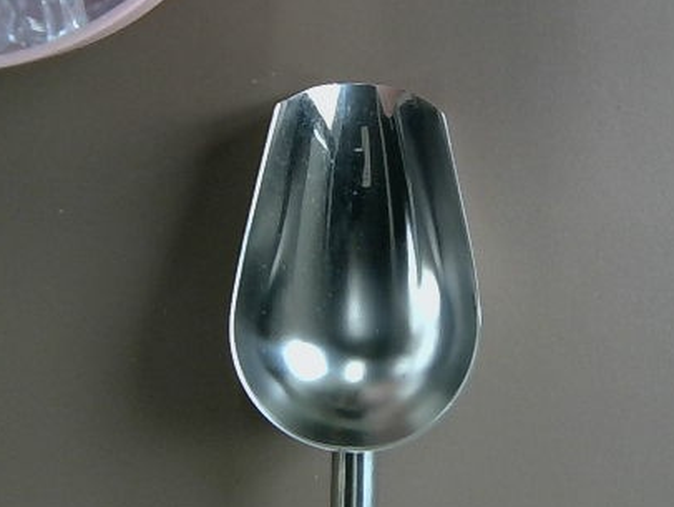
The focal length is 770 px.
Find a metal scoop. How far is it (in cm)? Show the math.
Position in the image: (356, 300)
Endpoints: (231, 339), (477, 339)
Size in the image = 477 - 231 = 246 px
Physical size ≈ 9.7 cm
Distance from the camera = focal length · physical size / size in the image = 770 · 9.7 / 246 = 30.4 cm
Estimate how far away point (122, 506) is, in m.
0.343
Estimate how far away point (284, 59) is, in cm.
33.6
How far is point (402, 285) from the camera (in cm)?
31.6
